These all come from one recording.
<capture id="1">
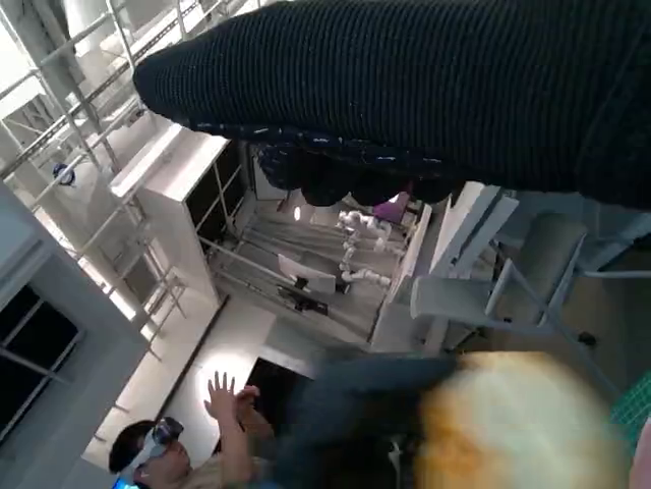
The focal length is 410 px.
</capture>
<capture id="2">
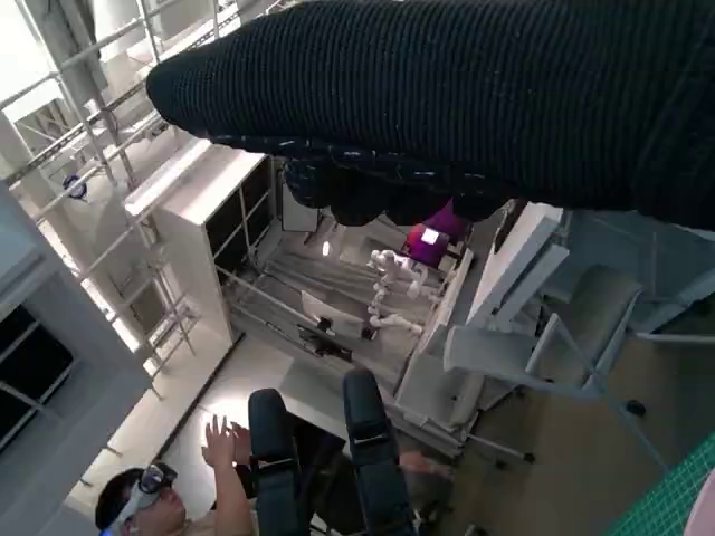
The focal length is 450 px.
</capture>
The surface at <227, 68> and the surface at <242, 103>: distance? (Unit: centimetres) 0.7 cm.
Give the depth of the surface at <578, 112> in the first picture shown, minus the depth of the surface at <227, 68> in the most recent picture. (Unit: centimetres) -2.2 cm.
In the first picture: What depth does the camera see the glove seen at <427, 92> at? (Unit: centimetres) 6.9 cm.
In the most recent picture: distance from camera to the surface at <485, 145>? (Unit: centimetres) 7.2 cm.
